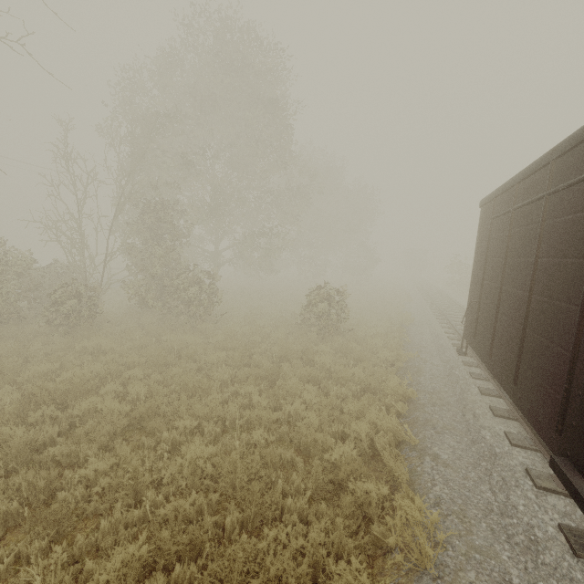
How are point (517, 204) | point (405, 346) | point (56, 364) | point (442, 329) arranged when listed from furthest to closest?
point (442, 329) > point (405, 346) > point (56, 364) > point (517, 204)

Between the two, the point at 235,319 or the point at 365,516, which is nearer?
the point at 365,516

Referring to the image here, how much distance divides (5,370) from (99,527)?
230 inches

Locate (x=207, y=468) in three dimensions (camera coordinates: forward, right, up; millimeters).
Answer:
(4570, -1321, -2764)

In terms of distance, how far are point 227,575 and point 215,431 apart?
9.51 ft

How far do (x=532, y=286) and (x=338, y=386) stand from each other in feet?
16.4

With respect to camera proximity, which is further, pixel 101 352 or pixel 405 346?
pixel 405 346

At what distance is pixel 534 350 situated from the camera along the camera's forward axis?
3.96 m

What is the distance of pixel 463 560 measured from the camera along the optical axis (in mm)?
3318

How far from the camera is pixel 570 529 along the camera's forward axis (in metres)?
3.55

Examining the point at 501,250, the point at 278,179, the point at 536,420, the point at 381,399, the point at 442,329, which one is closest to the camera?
the point at 536,420

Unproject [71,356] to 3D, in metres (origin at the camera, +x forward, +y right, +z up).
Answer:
(8.79, -6.63, -1.94)

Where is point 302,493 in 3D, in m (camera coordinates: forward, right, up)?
(4.55, 0.16, -3.14)

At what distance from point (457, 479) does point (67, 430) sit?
23.7 feet

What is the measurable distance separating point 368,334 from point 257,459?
10.1m

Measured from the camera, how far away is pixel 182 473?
470cm

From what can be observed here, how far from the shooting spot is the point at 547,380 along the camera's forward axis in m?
3.57

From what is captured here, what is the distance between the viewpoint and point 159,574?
10.5 feet

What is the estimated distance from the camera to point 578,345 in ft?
9.87

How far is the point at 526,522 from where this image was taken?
3729mm

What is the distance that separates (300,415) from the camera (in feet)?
21.4

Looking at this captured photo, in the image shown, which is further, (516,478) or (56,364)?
(56,364)

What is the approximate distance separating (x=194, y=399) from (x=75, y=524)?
2905 millimetres
